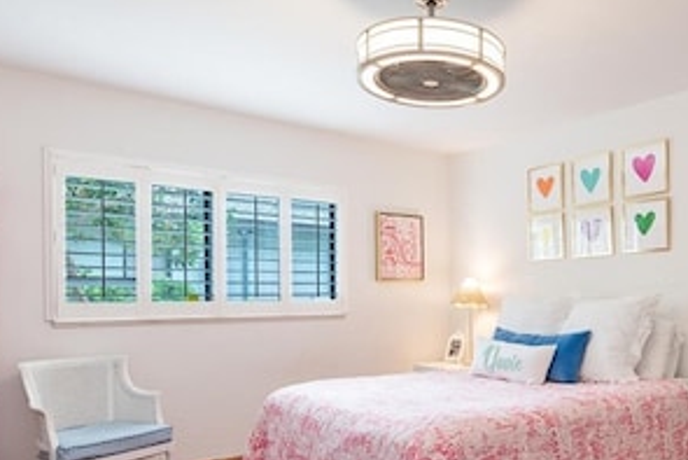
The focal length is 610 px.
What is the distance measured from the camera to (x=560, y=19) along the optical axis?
107 inches

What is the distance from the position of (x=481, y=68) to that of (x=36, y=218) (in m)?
2.73

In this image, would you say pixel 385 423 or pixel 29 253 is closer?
pixel 385 423

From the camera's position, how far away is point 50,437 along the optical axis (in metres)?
3.18

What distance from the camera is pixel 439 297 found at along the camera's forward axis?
525cm

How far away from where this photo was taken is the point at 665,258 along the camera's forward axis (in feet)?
11.4

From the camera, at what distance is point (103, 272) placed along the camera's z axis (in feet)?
13.2

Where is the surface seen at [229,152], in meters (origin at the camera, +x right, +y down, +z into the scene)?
(-0.70, -0.49, 4.45)

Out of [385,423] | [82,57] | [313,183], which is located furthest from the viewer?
[313,183]

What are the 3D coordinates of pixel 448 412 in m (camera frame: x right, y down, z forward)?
(0.45, 0.76, 2.44)

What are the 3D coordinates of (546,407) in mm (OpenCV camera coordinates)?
(908, 790, 2534)

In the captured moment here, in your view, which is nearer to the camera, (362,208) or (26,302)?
(26,302)

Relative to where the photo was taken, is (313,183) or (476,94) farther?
(313,183)

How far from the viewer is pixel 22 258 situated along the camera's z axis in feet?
12.5

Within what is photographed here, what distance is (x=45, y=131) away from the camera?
3.94 metres

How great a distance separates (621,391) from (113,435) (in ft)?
8.41

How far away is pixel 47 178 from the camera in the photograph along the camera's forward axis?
391 centimetres

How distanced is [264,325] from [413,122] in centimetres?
177

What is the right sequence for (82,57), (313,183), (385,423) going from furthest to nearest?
(313,183) > (82,57) > (385,423)

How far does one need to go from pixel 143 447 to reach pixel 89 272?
1180mm

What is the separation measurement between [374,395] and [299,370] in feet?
5.32

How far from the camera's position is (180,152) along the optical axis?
4294 millimetres

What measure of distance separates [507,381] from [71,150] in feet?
9.32
